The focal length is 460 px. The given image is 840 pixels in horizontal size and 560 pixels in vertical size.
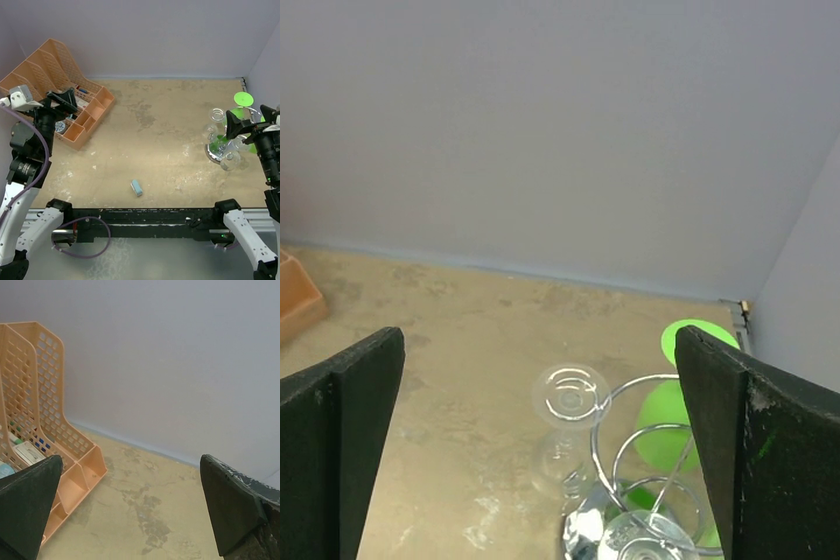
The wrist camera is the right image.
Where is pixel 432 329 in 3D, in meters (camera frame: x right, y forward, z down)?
(-0.211, 0.748, 0.082)

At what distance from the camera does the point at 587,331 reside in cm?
76.9

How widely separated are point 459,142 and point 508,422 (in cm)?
44.5

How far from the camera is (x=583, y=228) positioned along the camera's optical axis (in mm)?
815

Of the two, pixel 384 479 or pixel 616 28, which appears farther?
pixel 616 28

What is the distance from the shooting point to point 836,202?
0.639 m

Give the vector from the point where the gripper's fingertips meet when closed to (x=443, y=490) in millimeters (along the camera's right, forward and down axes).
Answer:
(-138, 405, 243)

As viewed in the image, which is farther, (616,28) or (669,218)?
(669,218)

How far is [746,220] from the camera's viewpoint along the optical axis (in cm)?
76.6

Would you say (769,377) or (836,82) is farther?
(836,82)

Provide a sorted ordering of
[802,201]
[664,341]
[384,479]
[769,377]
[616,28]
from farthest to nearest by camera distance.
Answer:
[802,201], [616,28], [384,479], [664,341], [769,377]

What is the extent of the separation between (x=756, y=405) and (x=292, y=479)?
0.300 ft

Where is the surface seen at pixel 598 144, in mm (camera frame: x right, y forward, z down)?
(58, 716, -209)

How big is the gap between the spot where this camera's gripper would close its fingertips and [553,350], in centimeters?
59.4

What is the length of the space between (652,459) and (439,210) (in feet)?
1.836

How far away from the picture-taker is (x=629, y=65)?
63.8 centimetres

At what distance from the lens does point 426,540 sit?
0.511 m

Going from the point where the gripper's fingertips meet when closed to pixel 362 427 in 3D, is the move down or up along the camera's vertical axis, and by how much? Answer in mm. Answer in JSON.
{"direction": "down", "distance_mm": 19}

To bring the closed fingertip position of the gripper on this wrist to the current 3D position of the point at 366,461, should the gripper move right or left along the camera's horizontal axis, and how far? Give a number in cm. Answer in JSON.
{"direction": "left", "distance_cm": 4.3}

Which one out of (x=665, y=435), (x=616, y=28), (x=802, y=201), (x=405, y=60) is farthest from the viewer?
(x=802, y=201)

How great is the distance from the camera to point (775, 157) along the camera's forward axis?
69.2cm

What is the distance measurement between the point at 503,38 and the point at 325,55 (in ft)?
0.911

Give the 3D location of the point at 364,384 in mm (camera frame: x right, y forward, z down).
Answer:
(-50, 114, 27)

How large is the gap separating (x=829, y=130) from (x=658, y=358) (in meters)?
0.413

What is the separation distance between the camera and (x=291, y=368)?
669mm

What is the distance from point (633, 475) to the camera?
58.9 cm

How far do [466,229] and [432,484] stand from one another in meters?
0.454
